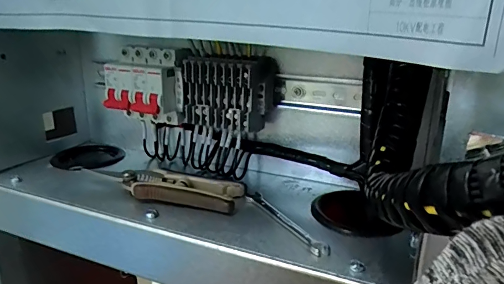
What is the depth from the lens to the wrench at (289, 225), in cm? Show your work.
Opposite edges: (246, 194), (328, 256)
Actual span across the view ≈ 8.6 cm
Span in pixels = √((328 - 246)² + (256 - 194)²) = 103 px
Focal length ≈ 390 px
Depth = focal length × actual span / span in pixels = 390 × 8.6 / 103 = 32.6 cm
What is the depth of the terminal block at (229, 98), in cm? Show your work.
Opposite edges: (182, 94), (273, 94)
Actual span across the view ≈ 9.2 cm
Span in pixels = 273 - 182 = 91 px
Depth = focal length × actual span / span in pixels = 390 × 9.2 / 91 = 39.4 cm
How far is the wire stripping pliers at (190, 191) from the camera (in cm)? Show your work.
Opposite edges: (122, 180), (243, 199)
Actual span across the view ≈ 11.4 cm
Span in pixels = √((243 - 122)² + (199 - 180)²) = 122 px
Depth = focal length × actual span / span in pixels = 390 × 11.4 / 122 = 36.4 cm
